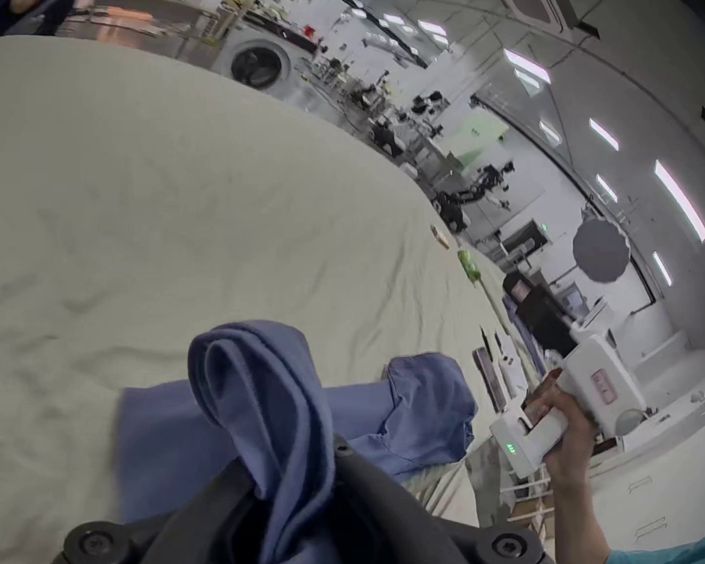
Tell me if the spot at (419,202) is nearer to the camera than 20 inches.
no

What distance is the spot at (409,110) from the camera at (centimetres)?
about 449.4 centimetres

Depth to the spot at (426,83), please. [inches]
about 226.6 inches

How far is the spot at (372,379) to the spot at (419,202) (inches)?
about 38.4 inches

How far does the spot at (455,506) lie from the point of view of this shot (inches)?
about 15.8 inches

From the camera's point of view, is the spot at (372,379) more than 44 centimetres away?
no

